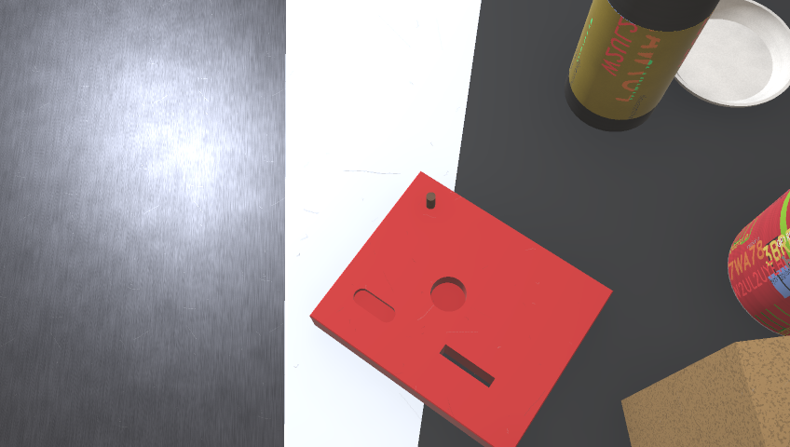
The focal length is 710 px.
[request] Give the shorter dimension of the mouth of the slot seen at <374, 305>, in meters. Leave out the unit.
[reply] 0.01
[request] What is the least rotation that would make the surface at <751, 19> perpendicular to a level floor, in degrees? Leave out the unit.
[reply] 44
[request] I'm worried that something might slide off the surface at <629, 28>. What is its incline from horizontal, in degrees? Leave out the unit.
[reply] 90
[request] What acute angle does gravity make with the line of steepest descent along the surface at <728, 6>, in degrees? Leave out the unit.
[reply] 36
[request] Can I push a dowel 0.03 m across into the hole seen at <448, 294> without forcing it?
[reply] no
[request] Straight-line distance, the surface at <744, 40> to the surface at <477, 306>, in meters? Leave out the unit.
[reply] 0.26
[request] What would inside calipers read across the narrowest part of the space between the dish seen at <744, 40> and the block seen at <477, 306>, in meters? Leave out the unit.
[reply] 0.14
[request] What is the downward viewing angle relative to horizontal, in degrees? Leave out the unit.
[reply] 68
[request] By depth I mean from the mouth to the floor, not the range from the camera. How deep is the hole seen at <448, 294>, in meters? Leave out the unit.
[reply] 0.01
